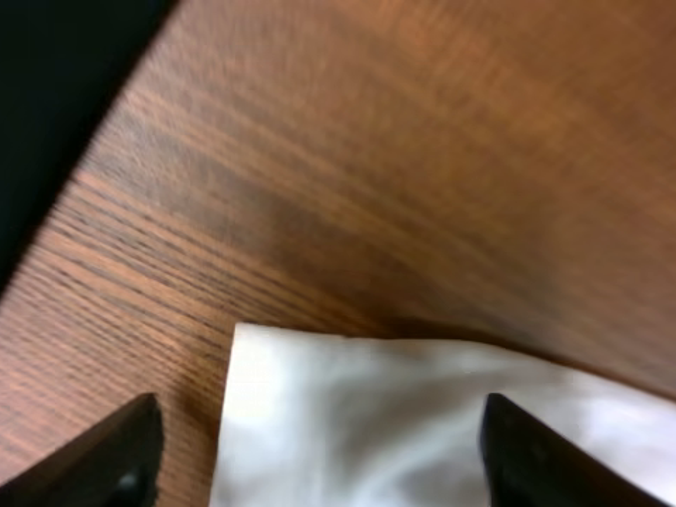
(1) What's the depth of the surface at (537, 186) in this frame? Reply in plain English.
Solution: From where the picture was taken, the surface at (537, 186) is about 4.5 inches away.
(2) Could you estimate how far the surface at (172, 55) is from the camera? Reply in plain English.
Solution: The photo places the surface at (172, 55) at a depth of 3.9 inches.
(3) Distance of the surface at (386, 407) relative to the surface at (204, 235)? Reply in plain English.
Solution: The surface at (204, 235) and the surface at (386, 407) are 2.4 inches apart.
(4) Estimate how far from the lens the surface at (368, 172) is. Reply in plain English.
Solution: The camera is separated from the surface at (368, 172) by 4.3 inches.
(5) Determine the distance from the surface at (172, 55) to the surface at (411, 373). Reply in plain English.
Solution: The distance separating the surface at (172, 55) and the surface at (411, 373) is roughly 3.7 inches.
